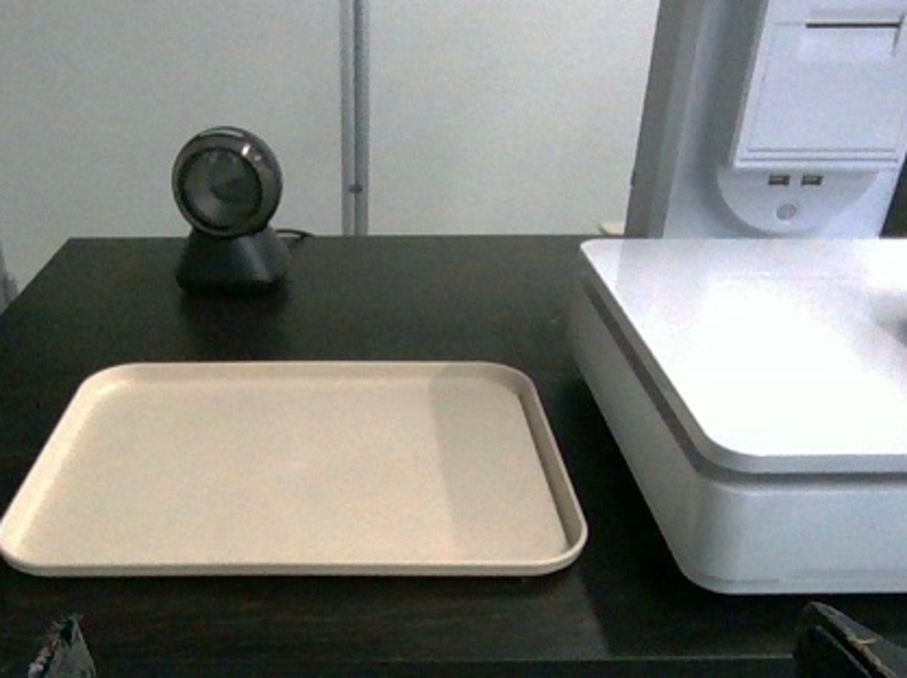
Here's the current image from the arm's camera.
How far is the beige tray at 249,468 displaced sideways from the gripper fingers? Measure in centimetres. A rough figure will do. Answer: left by 7 centimeters
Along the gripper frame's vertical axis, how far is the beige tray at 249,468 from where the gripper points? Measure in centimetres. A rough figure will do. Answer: down by 21 centimeters
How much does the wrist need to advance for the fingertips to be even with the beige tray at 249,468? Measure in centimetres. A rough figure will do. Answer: around 36 centimeters
